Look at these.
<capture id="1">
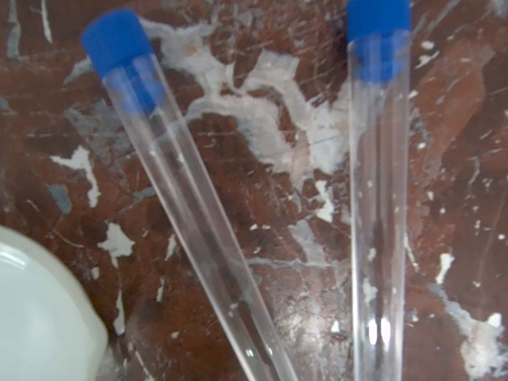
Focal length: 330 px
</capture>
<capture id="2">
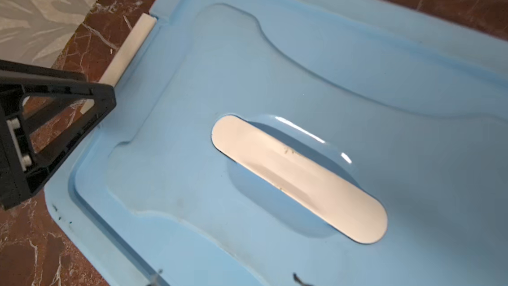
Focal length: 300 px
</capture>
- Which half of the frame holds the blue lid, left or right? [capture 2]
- right
